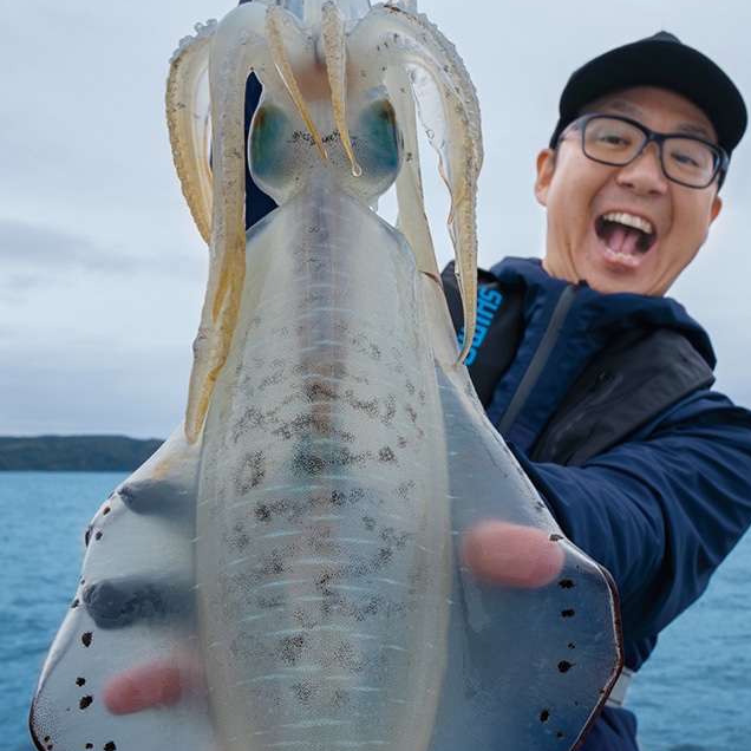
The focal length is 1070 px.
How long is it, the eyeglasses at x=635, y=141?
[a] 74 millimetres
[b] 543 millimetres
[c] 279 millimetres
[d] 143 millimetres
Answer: d
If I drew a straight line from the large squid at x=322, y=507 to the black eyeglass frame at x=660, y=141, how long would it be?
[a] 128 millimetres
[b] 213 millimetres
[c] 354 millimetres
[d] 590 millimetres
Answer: d
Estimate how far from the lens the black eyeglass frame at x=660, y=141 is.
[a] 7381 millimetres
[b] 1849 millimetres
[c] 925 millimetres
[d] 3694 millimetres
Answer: c
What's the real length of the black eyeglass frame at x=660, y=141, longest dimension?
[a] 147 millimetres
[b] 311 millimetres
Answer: a
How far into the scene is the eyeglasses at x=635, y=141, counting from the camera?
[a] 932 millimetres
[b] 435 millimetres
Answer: a
